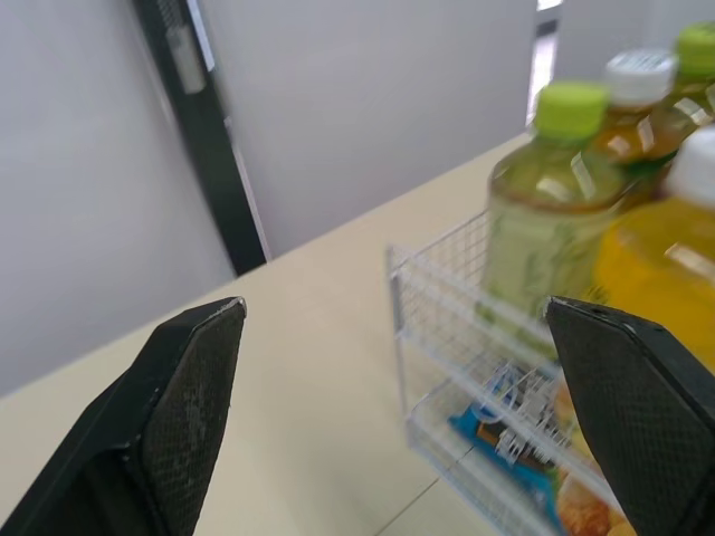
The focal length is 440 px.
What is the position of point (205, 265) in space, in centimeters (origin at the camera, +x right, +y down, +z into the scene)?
(-26.3, -0.9, 74.7)

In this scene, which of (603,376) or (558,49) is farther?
(558,49)

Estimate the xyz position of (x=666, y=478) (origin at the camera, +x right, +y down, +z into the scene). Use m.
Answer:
(0.045, 0.031, 0.065)

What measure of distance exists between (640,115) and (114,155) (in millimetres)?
608

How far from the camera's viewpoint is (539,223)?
210mm

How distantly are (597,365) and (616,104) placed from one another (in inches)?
7.77

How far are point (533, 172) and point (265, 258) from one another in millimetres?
641

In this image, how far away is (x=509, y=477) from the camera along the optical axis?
327 mm

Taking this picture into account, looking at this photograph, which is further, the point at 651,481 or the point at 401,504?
the point at 401,504

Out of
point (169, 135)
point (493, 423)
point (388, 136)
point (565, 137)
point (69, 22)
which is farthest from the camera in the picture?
point (388, 136)

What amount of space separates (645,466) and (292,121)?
72.9 centimetres

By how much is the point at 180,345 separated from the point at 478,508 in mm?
342

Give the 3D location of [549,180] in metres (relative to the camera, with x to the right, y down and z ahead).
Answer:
(0.089, -0.042, 0.205)

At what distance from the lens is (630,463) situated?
7.3 cm

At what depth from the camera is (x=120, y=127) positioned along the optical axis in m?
0.58

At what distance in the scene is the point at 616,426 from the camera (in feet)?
0.25

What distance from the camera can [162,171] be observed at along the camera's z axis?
641 mm

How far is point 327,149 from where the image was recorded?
79.0 centimetres

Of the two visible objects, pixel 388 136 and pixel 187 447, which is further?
pixel 388 136

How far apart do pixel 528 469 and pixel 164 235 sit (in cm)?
59.9

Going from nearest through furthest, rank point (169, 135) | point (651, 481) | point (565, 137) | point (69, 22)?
point (651, 481), point (565, 137), point (69, 22), point (169, 135)

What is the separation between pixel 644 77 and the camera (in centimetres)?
21.4

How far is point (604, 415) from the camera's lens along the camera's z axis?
8.0cm
